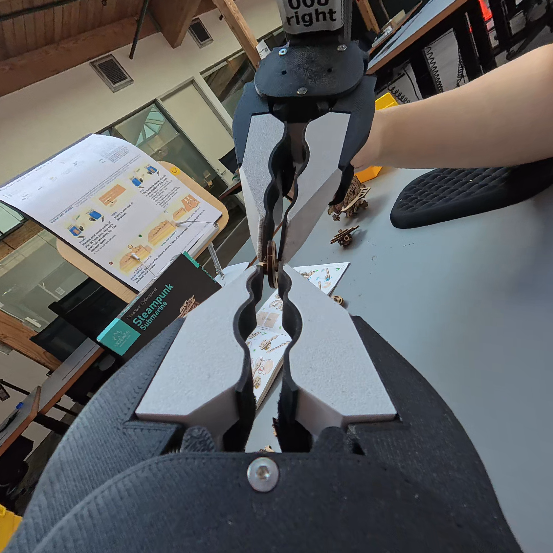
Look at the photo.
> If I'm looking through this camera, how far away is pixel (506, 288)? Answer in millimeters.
I'd say 243mm.
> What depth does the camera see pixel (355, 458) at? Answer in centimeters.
The camera is 5.1cm from pixel (355, 458).
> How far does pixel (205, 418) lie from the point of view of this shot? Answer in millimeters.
About 63mm from the camera.
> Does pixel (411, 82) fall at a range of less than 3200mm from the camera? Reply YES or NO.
YES
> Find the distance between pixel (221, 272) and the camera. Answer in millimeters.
Maybe 779mm.
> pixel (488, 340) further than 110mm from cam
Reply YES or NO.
YES
